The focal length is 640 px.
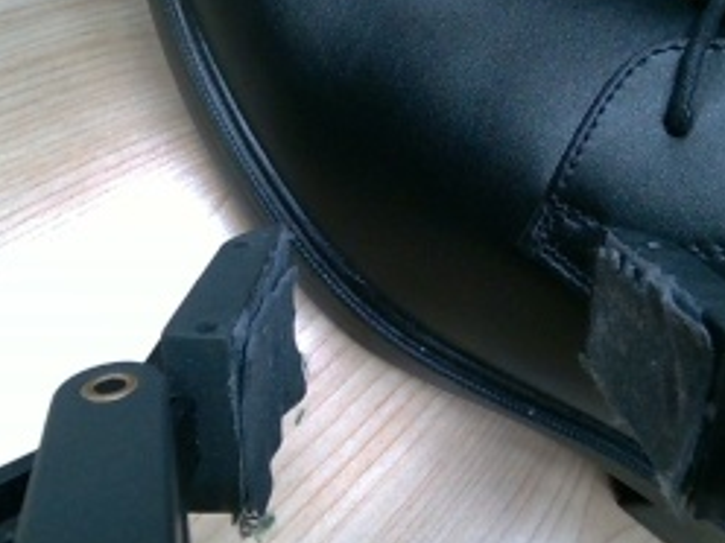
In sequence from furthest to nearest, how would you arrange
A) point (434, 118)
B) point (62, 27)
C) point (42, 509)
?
1. point (62, 27)
2. point (434, 118)
3. point (42, 509)

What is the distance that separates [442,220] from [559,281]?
3.1 centimetres

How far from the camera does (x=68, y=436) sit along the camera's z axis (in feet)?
0.209

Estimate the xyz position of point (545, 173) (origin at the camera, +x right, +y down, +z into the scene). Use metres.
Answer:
(0.030, -0.016, 0.103)

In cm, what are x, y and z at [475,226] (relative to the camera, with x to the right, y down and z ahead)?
(2.0, -0.8, 11.3)

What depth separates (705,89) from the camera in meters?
0.097

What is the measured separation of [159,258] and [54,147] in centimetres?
3.8

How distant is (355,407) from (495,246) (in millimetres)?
65

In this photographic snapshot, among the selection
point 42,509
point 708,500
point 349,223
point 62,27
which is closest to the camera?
point 42,509

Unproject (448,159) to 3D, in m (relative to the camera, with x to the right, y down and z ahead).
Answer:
(0.016, -0.020, 0.115)

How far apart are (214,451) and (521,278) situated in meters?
0.061

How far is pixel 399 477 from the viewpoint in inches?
6.10

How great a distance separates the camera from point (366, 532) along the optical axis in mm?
148

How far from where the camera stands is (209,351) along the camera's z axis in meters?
0.073

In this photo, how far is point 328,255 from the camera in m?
0.146

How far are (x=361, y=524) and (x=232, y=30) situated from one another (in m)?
0.118

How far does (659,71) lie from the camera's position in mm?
99

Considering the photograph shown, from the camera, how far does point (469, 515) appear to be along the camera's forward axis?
0.157 m

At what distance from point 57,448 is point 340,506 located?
0.098 meters

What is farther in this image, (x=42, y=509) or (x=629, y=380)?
(x=629, y=380)

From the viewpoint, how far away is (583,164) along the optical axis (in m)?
0.100

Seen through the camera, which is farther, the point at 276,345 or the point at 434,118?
the point at 434,118

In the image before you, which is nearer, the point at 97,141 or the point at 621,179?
the point at 621,179
